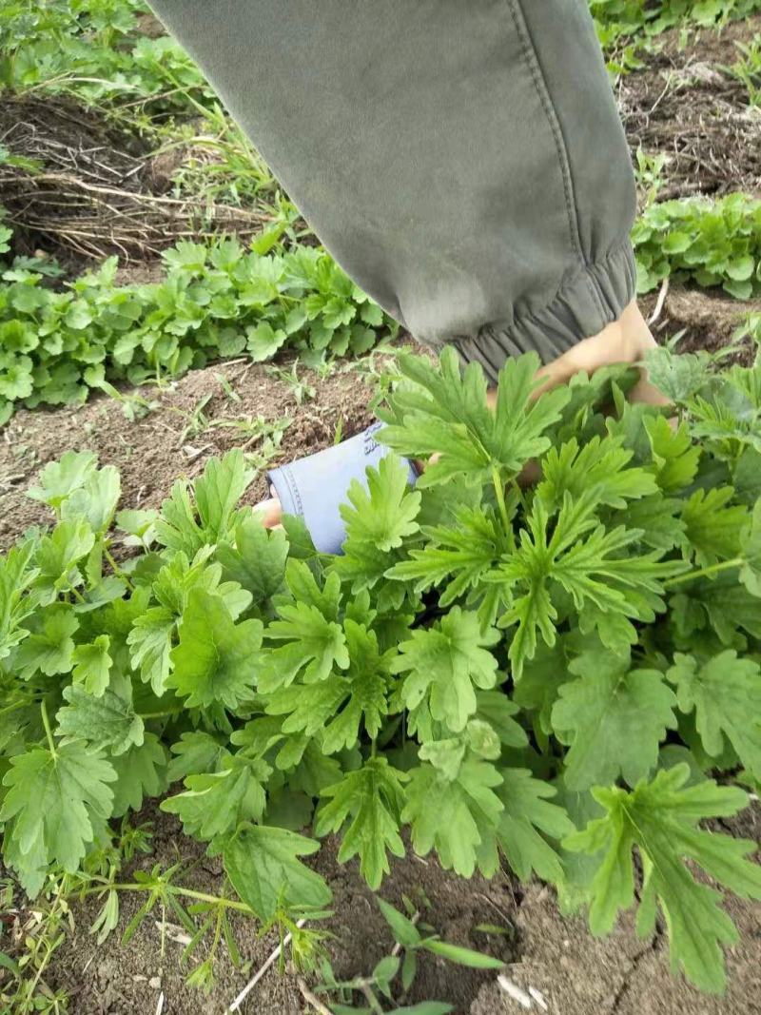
Roughly how long would you say the elastic pant cuff is? Answer in centimetres. Return JSON.
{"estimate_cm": 11.8}

closer one? the plant stem @ <703, 572> / the elastic pant cuff
Return JSON.
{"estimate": "plant stem"}

